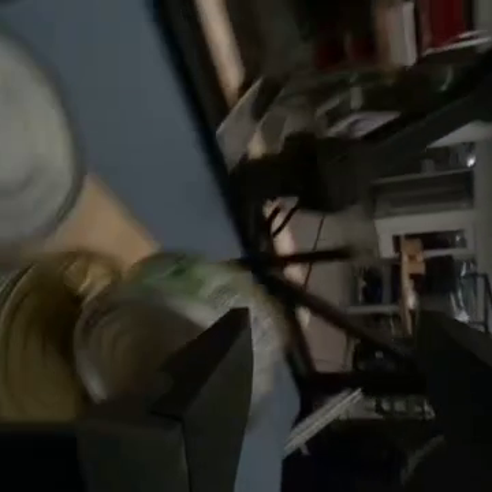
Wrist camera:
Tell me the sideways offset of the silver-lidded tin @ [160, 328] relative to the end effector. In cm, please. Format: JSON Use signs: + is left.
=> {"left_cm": 5.9}
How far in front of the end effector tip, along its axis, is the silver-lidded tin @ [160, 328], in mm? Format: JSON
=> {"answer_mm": 42}
